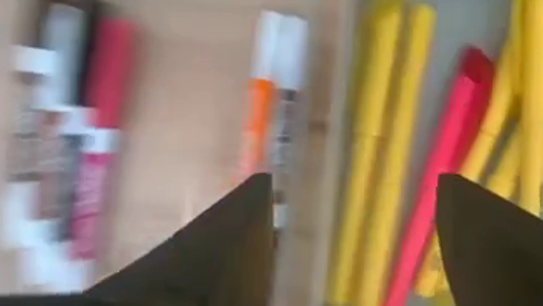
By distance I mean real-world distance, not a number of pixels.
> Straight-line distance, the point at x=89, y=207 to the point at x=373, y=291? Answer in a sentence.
From the point at x=89, y=207 to the point at x=373, y=291 it is 0.127 meters.
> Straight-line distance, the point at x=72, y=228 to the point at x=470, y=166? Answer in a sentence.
From the point at x=72, y=228 to the point at x=470, y=166 it is 0.171 meters.
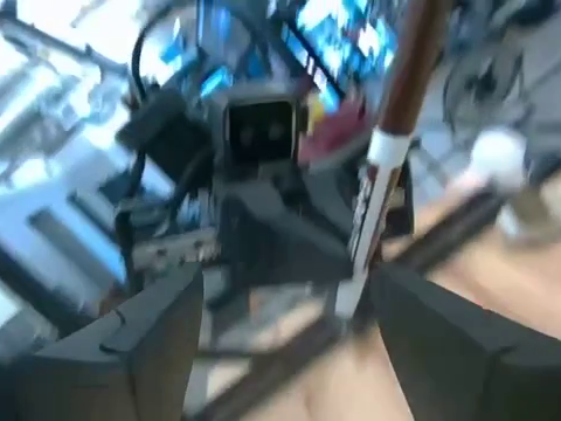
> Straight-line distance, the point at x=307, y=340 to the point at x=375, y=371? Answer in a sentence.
From the point at x=307, y=340 to the point at x=375, y=371 it is 0.141 meters.
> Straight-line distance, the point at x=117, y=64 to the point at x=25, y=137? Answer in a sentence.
From the point at x=117, y=64 to the point at x=25, y=137 it is 1.648 meters.
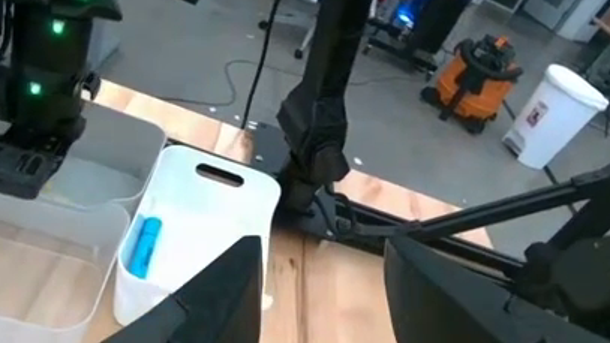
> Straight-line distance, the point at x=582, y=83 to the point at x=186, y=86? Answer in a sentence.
From the point at x=582, y=83 to the point at x=186, y=86 it is 2.654 meters.
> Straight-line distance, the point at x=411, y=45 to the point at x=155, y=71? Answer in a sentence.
From the point at x=411, y=45 to the point at x=155, y=71 it is 2.212 meters.
